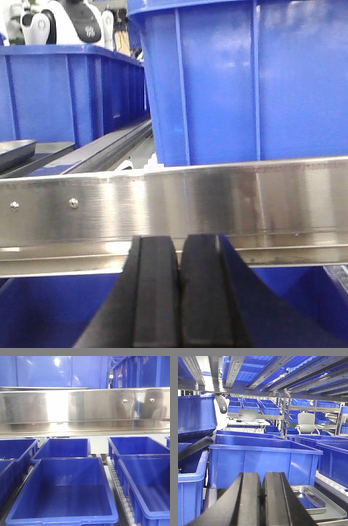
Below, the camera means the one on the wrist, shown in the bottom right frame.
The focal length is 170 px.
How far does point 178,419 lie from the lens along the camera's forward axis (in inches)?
30.58

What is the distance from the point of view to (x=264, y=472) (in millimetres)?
719

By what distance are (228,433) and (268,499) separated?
1064 mm

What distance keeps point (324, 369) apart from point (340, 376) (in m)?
0.098

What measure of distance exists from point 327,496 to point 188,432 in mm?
656

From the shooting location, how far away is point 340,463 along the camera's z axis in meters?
0.849

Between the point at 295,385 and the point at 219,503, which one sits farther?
the point at 295,385

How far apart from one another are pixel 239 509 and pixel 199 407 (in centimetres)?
79.2

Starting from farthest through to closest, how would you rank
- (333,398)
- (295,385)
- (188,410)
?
(333,398) > (295,385) > (188,410)

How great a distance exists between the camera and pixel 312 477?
31.14 inches

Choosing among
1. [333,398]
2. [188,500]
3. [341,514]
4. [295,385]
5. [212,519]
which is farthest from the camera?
[333,398]

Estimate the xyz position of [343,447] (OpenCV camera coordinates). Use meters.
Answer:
(0.502, 0.038, 1.122)

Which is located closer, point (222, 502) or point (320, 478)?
point (222, 502)

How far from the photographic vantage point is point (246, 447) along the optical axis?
68.0cm

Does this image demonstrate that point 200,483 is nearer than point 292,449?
Yes

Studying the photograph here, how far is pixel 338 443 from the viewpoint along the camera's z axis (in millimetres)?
1133

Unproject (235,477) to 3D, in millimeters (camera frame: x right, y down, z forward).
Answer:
(-107, 141, 686)

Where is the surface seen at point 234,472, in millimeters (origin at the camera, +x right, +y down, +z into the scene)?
(-112, 124, 689)

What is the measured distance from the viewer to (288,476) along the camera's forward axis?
0.751 meters

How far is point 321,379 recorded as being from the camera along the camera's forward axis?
86.4cm

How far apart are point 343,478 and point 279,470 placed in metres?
0.316

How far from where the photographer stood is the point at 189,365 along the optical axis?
2.137 ft

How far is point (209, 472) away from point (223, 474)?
0.056 metres
